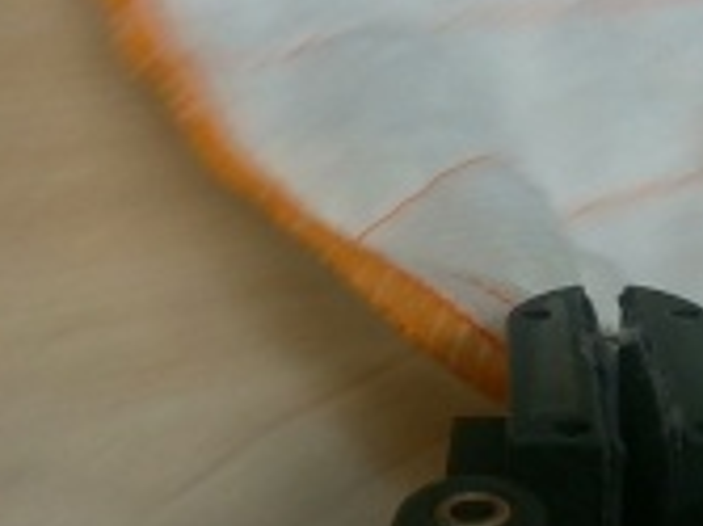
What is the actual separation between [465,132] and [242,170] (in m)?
0.038

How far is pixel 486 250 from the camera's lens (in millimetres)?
132

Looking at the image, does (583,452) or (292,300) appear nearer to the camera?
(583,452)

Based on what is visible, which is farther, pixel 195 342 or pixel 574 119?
pixel 574 119

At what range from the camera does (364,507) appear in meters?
0.122

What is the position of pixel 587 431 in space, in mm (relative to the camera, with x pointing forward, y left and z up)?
(77, -21, -15)

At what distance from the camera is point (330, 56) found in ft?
0.550

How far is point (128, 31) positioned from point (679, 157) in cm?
9.9

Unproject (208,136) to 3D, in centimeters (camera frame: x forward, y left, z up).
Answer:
(15.7, 2.2, 2.0)

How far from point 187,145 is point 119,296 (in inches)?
1.17

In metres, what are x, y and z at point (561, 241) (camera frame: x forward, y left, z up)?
(0.140, -0.033, 0.003)

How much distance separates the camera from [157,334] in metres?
0.137

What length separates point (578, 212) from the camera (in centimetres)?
15.0

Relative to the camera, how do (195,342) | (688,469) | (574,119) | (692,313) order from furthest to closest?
1. (574,119)
2. (195,342)
3. (692,313)
4. (688,469)

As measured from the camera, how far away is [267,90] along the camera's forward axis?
16.3cm

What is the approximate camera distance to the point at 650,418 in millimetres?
80

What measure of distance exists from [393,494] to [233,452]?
0.073ft

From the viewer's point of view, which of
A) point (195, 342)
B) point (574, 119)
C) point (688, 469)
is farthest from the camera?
point (574, 119)

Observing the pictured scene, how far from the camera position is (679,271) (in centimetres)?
14.3

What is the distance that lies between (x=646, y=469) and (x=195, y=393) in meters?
0.071

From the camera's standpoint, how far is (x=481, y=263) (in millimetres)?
129

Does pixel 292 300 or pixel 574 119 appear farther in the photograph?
pixel 574 119

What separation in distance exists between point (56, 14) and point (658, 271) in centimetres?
11.2
